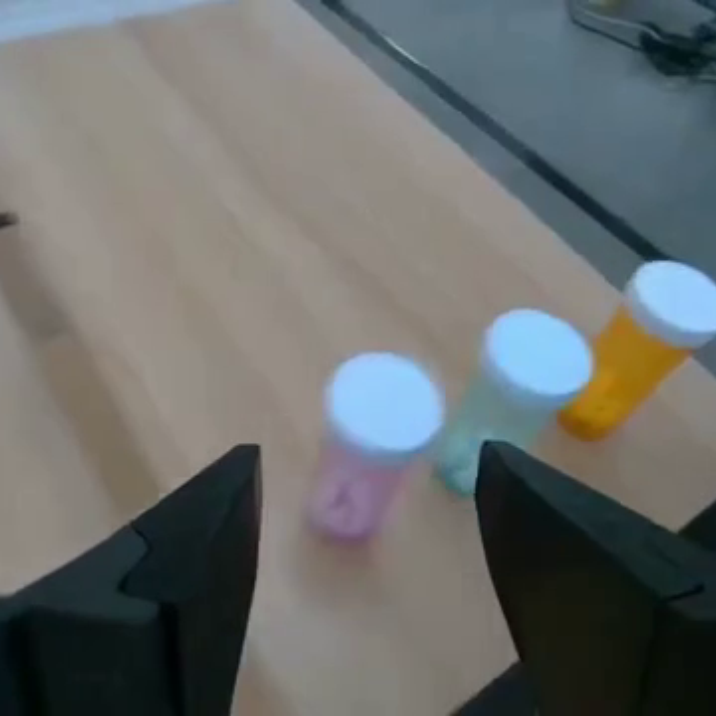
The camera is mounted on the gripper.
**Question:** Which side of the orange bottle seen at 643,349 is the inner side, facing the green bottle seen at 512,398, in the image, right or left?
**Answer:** Left.

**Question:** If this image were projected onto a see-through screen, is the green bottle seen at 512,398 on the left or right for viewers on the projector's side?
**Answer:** Right.

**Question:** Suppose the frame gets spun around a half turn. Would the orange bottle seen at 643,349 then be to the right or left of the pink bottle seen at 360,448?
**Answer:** Left.

